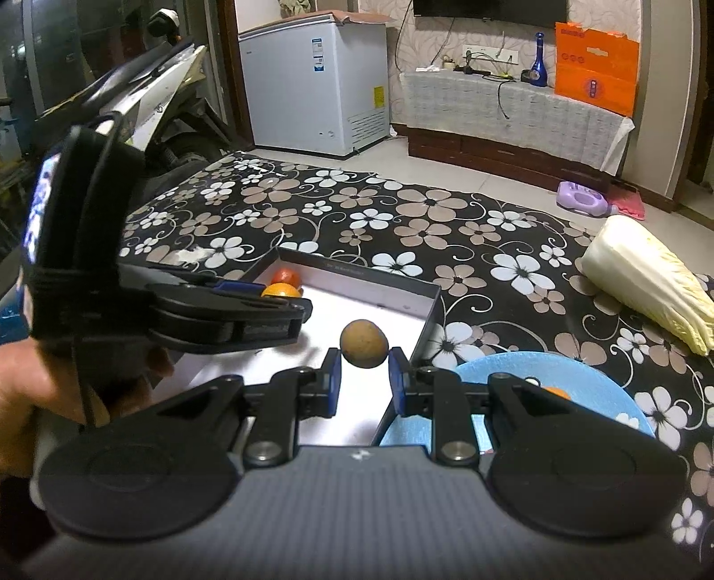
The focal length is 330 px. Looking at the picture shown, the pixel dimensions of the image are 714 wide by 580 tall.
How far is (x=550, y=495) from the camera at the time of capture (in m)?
0.04

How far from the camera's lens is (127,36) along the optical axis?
5.344ft

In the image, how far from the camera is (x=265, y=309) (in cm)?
15.5

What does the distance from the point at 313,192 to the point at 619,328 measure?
0.47 m

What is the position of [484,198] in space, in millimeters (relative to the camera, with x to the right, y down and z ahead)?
(189, -119, 483)

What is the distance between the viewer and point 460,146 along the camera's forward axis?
65.55 inches

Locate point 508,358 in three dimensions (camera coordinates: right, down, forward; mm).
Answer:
(108, 62, 222)

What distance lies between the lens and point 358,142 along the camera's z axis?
6.343ft

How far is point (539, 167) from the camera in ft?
4.78

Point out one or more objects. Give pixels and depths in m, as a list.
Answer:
- blue plate (594, 393): 0.193 m
- matte brown kiwi (364, 342): 0.145 m

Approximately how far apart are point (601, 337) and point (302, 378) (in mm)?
307

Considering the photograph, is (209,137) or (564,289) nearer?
(564,289)

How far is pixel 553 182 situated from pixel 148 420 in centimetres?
180.5

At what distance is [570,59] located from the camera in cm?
104.8

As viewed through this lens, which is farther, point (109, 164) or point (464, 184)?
point (464, 184)

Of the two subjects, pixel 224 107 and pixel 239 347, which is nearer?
pixel 239 347

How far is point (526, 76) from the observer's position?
1.44 meters

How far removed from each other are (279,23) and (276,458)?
2.12 m
